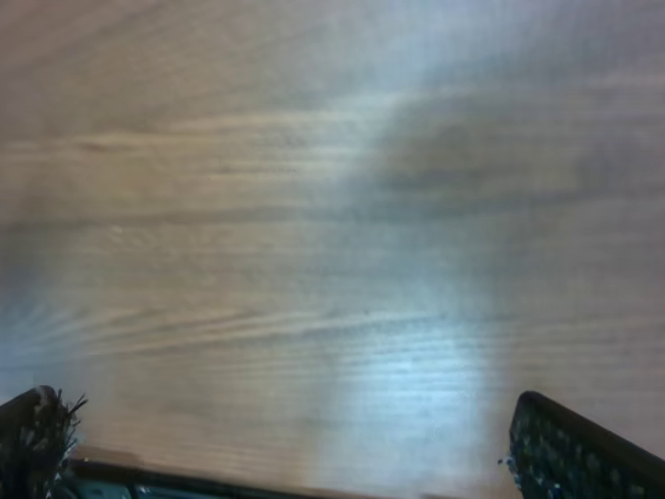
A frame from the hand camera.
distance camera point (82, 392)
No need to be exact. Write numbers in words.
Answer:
forty-seven centimetres
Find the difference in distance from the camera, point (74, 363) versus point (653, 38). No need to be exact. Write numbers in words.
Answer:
nineteen centimetres
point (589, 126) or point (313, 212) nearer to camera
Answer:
point (589, 126)
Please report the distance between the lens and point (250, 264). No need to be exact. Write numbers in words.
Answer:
thirty-seven centimetres
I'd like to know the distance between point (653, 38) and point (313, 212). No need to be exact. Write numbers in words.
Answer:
twenty-three centimetres
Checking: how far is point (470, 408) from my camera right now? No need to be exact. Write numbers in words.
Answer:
thirty-seven centimetres
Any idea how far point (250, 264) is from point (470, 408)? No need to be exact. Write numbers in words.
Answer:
twenty-one centimetres
